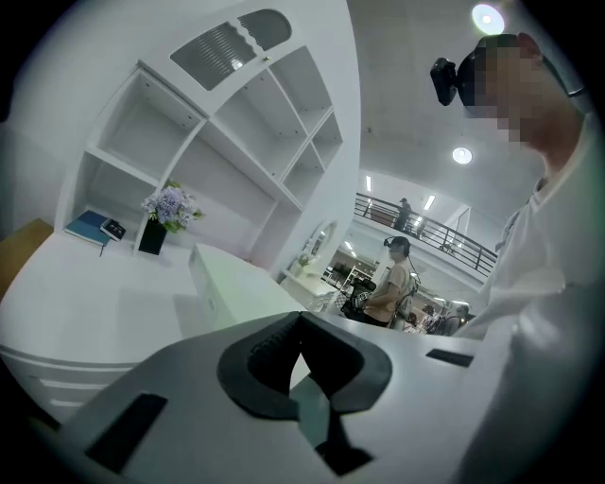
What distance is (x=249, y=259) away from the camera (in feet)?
3.303

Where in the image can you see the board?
(226, 284)

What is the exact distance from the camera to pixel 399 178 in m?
4.037

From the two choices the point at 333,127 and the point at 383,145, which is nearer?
the point at 333,127

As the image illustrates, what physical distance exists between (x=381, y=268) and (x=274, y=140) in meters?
4.127

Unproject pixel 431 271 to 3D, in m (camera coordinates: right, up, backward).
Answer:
(4.254, -0.934, -3.580)

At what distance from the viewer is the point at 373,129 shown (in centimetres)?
373.9

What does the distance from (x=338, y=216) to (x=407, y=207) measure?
145.16 inches

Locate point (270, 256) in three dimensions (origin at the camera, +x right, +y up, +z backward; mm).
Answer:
(-190, -92, -929)

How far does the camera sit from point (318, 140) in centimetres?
100.3

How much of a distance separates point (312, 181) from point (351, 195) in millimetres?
1412

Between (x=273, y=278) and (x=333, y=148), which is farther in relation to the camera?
(x=273, y=278)

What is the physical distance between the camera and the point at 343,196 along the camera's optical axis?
1866 mm

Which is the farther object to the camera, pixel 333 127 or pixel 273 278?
pixel 273 278

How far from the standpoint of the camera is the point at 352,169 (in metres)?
1.765

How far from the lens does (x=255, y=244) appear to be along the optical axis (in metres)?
1.019

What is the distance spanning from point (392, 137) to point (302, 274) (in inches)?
208.91

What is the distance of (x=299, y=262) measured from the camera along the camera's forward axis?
4.826 feet
